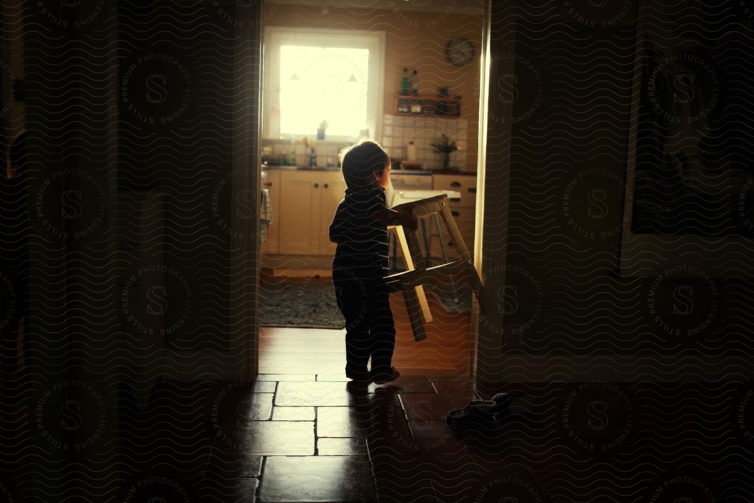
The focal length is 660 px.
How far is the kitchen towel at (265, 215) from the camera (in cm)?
409.0
